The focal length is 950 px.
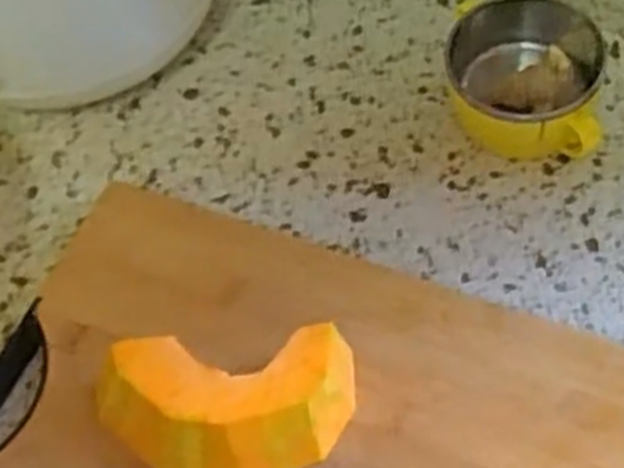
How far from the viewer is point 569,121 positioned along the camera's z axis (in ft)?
1.822

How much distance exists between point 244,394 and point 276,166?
0.635 feet

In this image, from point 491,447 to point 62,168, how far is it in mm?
329

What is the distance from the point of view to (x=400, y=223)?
576 mm

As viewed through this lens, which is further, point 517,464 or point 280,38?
point 280,38

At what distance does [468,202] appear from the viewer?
577mm

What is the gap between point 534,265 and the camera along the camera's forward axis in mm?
549

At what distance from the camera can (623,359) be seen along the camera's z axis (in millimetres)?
486

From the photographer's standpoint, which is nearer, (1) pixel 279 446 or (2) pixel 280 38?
(1) pixel 279 446

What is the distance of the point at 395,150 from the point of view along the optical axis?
604mm

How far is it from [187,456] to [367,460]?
88 mm

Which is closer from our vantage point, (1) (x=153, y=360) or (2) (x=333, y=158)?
(1) (x=153, y=360)

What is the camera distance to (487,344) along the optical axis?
1.639 feet

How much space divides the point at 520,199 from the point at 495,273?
5.4cm

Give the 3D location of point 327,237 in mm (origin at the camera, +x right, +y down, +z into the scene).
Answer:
(10, 3, 577)

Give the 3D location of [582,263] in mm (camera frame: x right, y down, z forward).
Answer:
(160, 17, 546)

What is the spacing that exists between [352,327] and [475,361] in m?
0.070

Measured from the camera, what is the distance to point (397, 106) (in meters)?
0.623

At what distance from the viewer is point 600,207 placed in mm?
563

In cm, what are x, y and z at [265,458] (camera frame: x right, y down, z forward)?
(-2.2, 11.0, 46.6)

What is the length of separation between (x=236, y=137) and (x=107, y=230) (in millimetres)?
106
